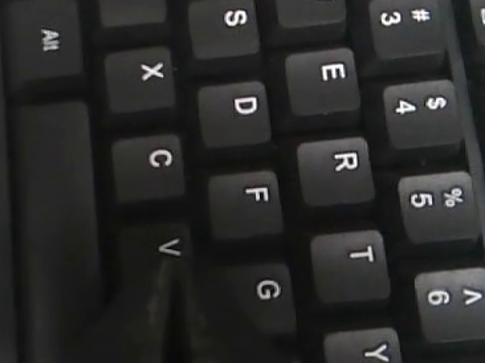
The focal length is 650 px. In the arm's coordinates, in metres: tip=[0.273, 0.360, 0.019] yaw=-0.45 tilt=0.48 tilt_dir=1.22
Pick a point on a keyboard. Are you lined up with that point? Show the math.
Keyboard: at (304, 80)
Spot straight below the gripper: (175, 332)
Offset right in the image ~ 0.026 m
Offset up in the image ~ 0.052 m
Image right, in the arm's axes = (cos(yaw), sin(yaw)) = (cos(-0.45), sin(-0.45)) = (0.900, -0.435)
Image up, in the arm's axes = (-sin(yaw), cos(yaw)) = (0.435, 0.900)
Move = offset right * image right + offset up * image up = 0.026 * (0.900, -0.435) + 0.052 * (0.435, 0.900) = (0.046, 0.035) m
Target = tip + move = (0.273, 0.360) + (0.046, 0.035) = (0.319, 0.395) m
Length of the move = sqrt(0.046**2 + 0.035**2) = 0.058 m
Lined up (within 0.02 m)? 0.058 >= 0.02, so no
